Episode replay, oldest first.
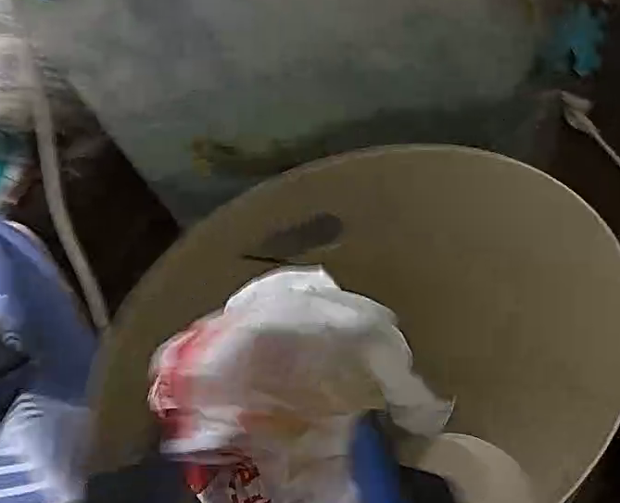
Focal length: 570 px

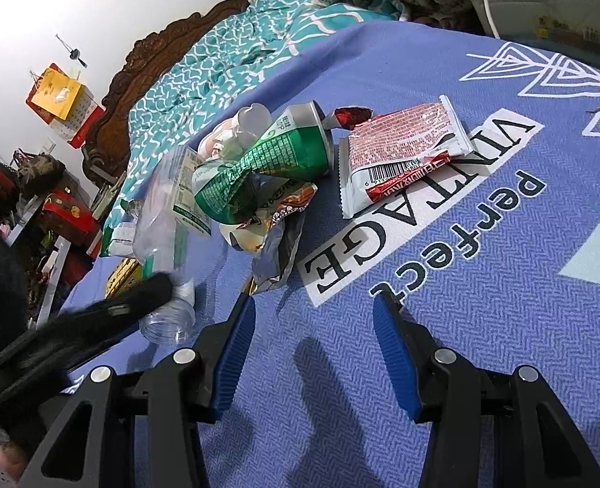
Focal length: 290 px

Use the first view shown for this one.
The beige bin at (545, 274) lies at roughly 0.230 m from the camera.
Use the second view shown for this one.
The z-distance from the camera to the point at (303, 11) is 0.754 m.
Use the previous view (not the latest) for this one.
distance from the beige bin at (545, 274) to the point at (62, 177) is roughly 0.507 m
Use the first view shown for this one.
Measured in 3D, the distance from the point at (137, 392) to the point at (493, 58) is 0.279 m.
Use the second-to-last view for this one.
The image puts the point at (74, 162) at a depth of 0.588 m.
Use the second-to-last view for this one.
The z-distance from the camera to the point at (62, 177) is 0.571 m.
